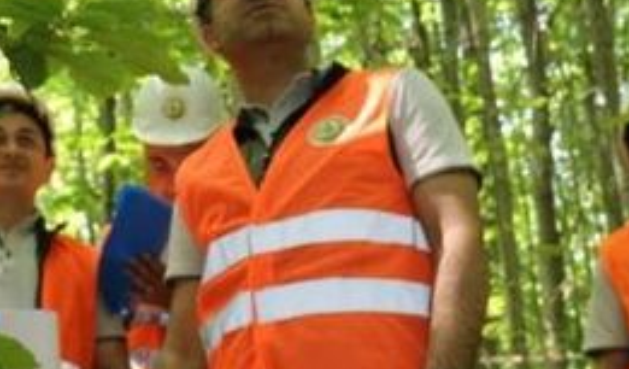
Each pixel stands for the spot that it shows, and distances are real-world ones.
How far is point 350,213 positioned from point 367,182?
84 mm

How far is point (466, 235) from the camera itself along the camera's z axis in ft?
8.58

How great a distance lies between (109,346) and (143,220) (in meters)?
0.37

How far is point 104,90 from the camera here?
143cm

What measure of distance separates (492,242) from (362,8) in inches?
289

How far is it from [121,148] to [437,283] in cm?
510

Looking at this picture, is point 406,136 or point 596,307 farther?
point 596,307

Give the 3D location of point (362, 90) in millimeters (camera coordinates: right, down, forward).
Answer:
(100, -197, 2905)

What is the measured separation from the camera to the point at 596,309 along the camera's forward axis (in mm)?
4415

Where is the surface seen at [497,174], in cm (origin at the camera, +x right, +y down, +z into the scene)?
(125, -6, 958)

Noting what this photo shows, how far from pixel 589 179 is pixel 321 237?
17.8 m

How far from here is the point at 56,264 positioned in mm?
3827

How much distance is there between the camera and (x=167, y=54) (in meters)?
1.43

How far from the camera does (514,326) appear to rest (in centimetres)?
1010

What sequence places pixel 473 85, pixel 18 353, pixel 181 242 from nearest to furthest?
1. pixel 18 353
2. pixel 181 242
3. pixel 473 85

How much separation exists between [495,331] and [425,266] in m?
9.08

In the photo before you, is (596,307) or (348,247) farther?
(596,307)

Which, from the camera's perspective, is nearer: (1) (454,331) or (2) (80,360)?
(1) (454,331)

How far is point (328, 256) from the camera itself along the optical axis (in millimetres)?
2687

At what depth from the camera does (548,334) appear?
12271 millimetres

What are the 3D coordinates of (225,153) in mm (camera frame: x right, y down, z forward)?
(-195, -69, 3000)

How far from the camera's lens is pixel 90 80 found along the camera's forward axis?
142cm

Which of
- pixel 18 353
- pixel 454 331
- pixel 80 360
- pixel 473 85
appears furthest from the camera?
pixel 473 85
